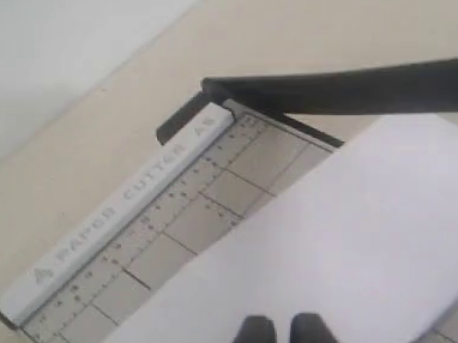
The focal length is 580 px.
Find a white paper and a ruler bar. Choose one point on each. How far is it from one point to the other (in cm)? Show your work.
White paper: at (395, 226), depth: about 28.7 cm
Ruler bar: at (70, 256), depth: about 30.3 cm
Difference in the image plane: about 16.8 cm
Depth difference = 30.3 - 28.7 = 1.6 cm
Distance = sqrt(difference in the image plane^2 + depth difference^2) = sqrt(16.8^2 + 1.6^2) = 16.9 cm
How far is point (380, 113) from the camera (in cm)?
27.6
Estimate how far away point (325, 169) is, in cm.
31.3
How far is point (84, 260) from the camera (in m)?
0.306
